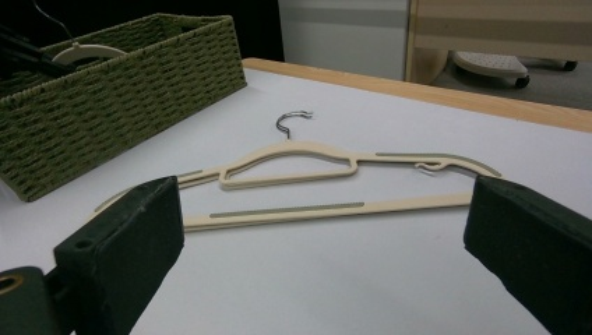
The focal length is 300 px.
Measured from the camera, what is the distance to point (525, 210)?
7.3 centimetres

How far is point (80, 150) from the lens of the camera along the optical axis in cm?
39.3

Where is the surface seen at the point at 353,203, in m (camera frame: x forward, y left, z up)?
(0.293, -0.056, -0.035)

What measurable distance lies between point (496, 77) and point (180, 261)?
2.012 m

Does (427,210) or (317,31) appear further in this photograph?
(317,31)

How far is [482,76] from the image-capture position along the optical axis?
1.761 m

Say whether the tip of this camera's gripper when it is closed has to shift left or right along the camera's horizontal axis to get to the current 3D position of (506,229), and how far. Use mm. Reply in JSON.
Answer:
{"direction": "right", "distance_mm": 47}

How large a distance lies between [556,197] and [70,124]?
0.529 meters

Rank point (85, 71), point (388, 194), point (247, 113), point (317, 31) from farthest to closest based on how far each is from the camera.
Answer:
1. point (317, 31)
2. point (247, 113)
3. point (85, 71)
4. point (388, 194)

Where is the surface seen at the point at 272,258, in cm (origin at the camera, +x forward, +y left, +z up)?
(25.7, 1.9, -7.8)

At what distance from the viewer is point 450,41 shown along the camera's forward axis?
1324 mm

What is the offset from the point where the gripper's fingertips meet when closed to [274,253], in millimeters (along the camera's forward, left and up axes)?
(148, 27, -68)

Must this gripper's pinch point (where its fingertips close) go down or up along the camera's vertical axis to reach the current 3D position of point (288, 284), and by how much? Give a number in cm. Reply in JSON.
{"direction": "down", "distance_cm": 8.5}

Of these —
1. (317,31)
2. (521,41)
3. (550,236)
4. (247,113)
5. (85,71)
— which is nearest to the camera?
(550,236)

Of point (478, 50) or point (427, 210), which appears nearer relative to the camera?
point (427, 210)

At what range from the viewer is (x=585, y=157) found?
298mm

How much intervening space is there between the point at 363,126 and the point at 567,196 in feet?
0.711

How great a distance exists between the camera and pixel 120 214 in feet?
0.229

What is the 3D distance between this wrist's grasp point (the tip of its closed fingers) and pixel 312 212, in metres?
0.179

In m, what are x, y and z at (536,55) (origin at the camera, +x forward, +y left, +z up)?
(1.157, -0.927, 0.431)

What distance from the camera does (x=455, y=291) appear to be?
0.698 feet

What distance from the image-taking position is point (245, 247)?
271 mm

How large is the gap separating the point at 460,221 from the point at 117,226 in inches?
10.49

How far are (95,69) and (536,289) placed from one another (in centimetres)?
46.2

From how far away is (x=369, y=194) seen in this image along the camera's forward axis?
30.1 cm

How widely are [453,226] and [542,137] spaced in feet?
0.585

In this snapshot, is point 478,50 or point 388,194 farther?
point 478,50
